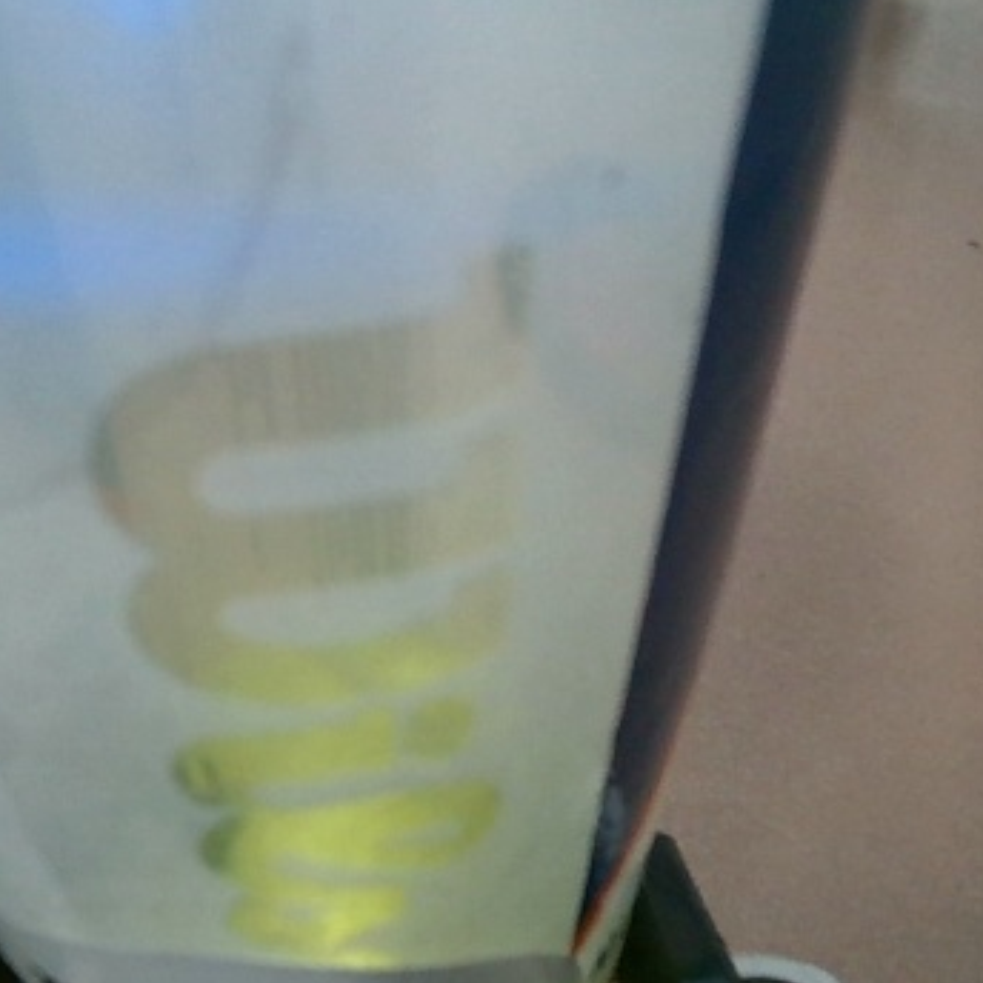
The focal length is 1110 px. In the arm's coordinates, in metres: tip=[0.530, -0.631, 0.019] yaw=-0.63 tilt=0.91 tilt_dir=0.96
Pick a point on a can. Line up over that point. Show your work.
Can: pixel (321, 432)
Going straight down, the gripper lands at: (351, 970)
Gap right in the picture ≈ 0.009 m (as if seen from straight overhead; perspective puts the point's pixel left of the landing spot)
Gap up in the picture ≈ -0.027 m (as if seen from straight overhead; perspective puts the point's pixel above the landing spot)
Picture right, in the arm's axes = (cos(yaw), sin(yaw)) = (cos(-0.63), sin(-0.63)) = (0.808, -0.589)
Picture up, in the arm's axes = (-sin(yaw), cos(yaw)) = (0.589, 0.808)
Move = gap right × picture right + gap up × picture up = 0.009 × (0.808, -0.589) + (-0.027) × (0.589, 0.808) = (-0.009, -0.027) m
Goal = tip + move = (0.530, -0.631) + (-0.009, -0.027) = (0.521, -0.658) m
Length of the move = √((-0.009)² + (-0.027)²) = 0.028 m
Already lined up (within 0.02 m)? 0.028 ≥ 0.02, so no
